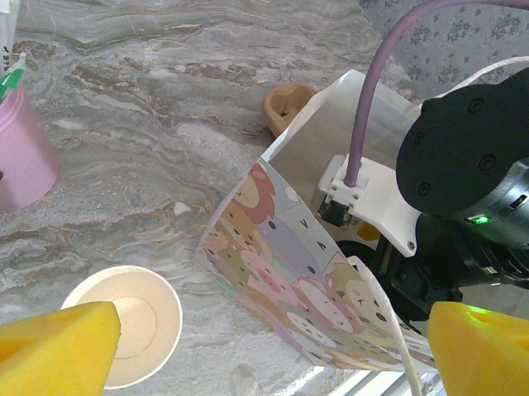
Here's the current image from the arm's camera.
Taking horizontal pixel position as a number rising toward the right, does the unlidded cup at (28, 157) score higher than the paper cup at (145, 301)?

no

Splitting the image down the middle and listing items per half, on which half's list, right or left, does the unlidded cup at (28, 157) appear?

left

Dragging the paper cup at (145, 301) to the right in the image: toward the centre or away from the centre?

toward the centre

